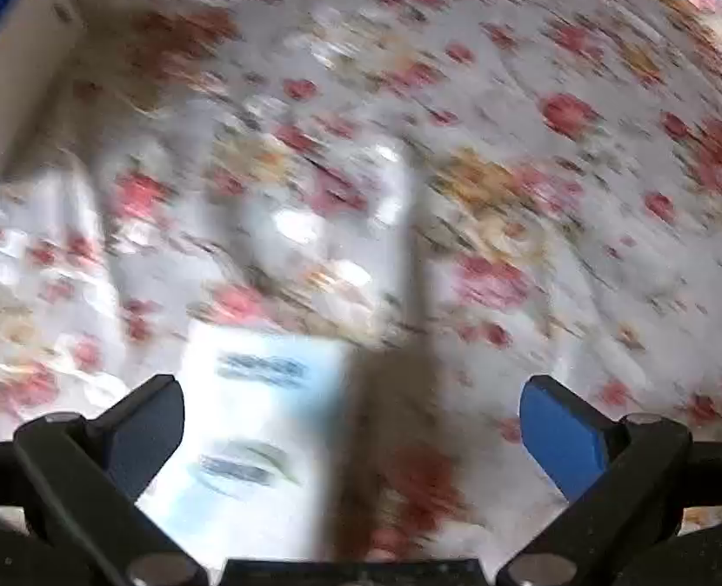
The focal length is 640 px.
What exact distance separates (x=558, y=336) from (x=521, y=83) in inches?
4.79

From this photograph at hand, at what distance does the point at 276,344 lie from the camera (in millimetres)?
187

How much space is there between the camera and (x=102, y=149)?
0.855 feet

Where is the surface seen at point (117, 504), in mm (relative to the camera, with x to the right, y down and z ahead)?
(-28, 25, 69)

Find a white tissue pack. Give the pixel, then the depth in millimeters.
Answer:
(253, 436), 174 millimeters

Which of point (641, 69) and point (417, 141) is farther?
point (641, 69)

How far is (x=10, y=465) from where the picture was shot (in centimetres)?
8.1

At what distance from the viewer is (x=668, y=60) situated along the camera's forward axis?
11.22 inches

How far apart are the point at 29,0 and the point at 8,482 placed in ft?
0.79

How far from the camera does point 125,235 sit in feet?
0.80

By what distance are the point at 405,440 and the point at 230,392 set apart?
0.06m

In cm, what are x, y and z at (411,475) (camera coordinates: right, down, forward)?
(1.5, 5.5, 19.1)

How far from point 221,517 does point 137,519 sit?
4.16 inches

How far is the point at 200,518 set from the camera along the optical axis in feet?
0.55

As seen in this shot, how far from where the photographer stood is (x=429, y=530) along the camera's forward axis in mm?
183

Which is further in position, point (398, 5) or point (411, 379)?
point (398, 5)

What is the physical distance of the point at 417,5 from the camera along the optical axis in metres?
0.30

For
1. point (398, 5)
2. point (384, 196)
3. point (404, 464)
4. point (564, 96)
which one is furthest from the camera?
point (398, 5)
